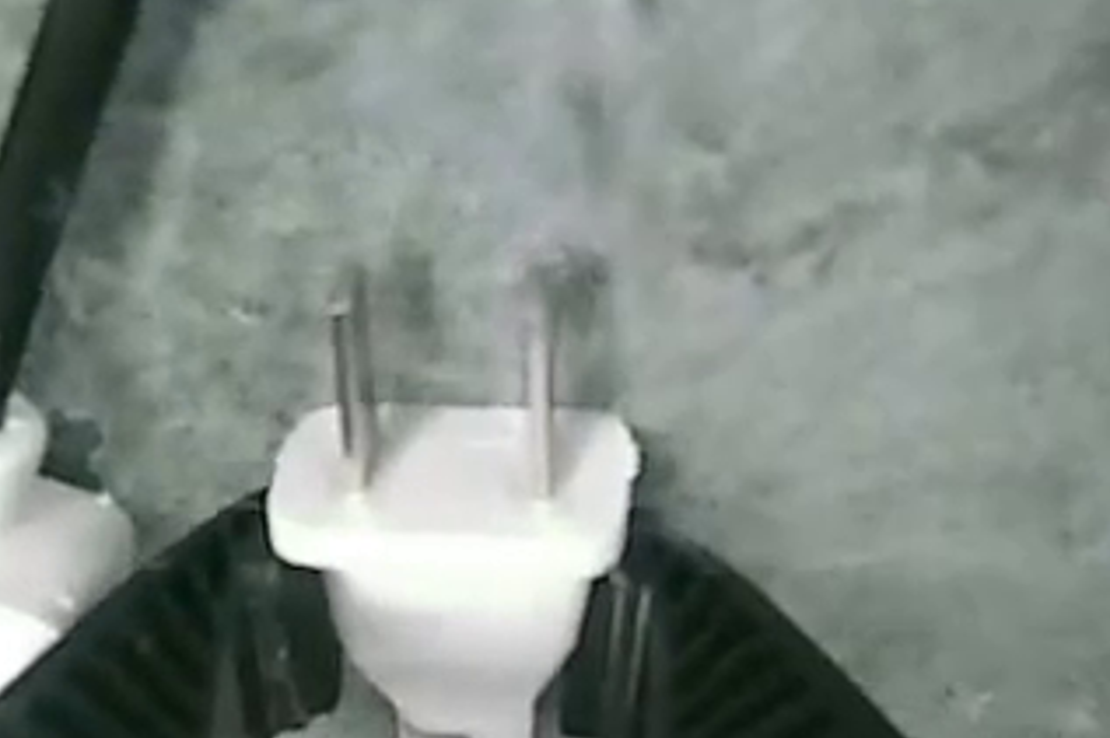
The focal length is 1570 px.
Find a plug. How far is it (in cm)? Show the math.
Position in the image: (463, 526)
Edge pixels: (269, 492), (587, 601)
Apparent span = √((587 − 269)² + (601 − 492)²) = 336 px
True span ≈ 2.3 cm
Distance = focal length × true span / apparent span = 1570 × 2.3 / 336 = 10.7 cm
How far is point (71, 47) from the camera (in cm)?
9.8
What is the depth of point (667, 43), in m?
0.10
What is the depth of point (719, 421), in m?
0.12
